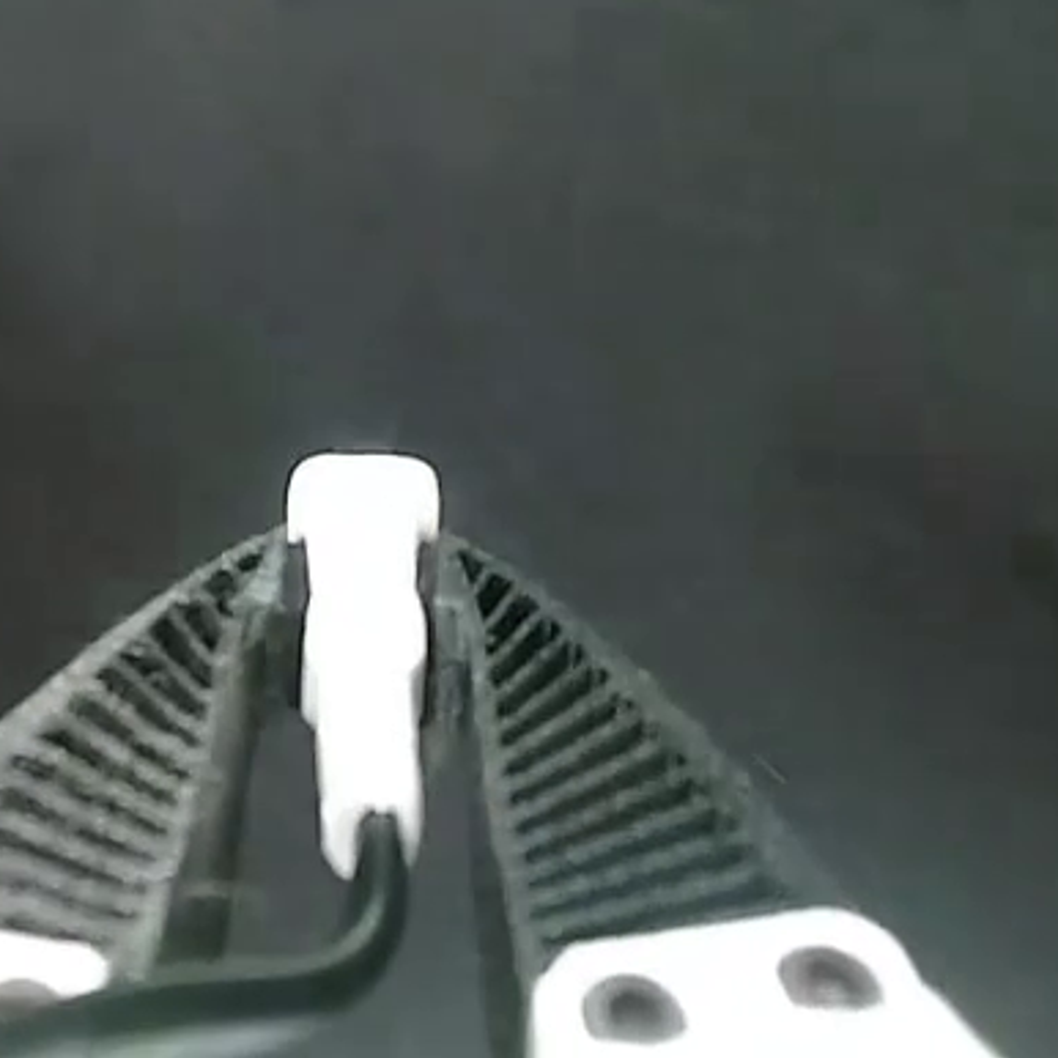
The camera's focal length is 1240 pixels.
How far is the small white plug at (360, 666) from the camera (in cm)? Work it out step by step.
True span ≈ 1.2 cm
Opposite edges: (302, 666), (426, 666)
Span in pixels = 426 - 302 = 124 px
Distance = focal length · true span / span in pixels = 1240 · 1.2 / 124 = 12.0 cm
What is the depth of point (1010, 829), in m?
0.22
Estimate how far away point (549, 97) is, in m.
0.23
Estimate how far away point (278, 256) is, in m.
0.24
